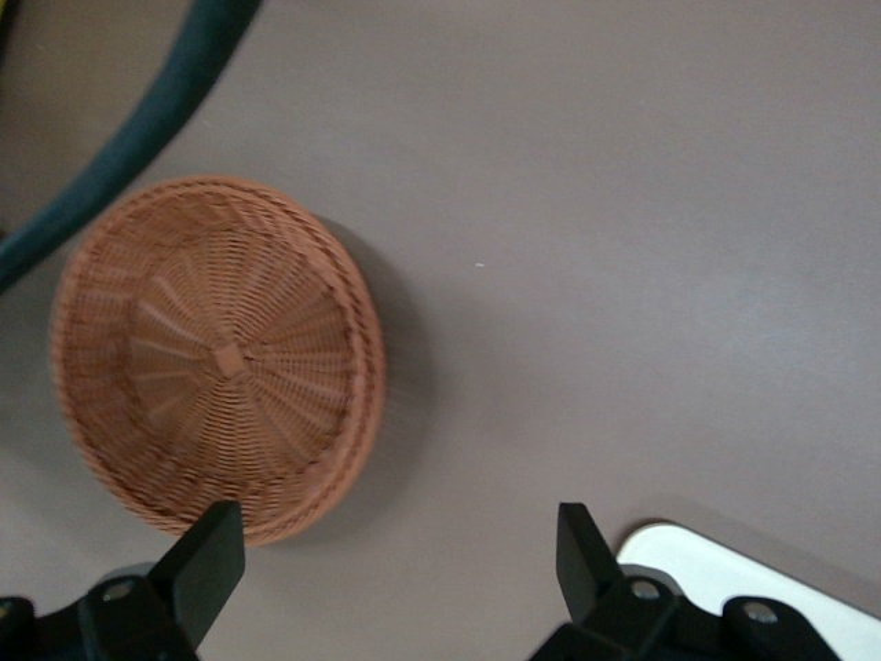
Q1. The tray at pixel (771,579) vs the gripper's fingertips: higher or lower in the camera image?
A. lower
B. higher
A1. A.

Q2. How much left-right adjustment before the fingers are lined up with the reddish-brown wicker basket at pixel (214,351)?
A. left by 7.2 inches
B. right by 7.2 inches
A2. A.

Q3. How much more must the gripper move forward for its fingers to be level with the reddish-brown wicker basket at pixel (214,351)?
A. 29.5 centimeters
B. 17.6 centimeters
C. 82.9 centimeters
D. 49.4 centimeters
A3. A.

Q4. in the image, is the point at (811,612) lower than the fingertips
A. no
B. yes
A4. B.

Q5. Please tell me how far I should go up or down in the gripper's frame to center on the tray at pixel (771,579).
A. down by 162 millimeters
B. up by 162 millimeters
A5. A.

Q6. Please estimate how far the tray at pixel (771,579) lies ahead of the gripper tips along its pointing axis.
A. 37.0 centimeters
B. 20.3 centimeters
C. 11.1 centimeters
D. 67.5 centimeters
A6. B.

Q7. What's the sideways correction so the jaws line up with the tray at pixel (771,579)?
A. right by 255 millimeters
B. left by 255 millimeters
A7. A.

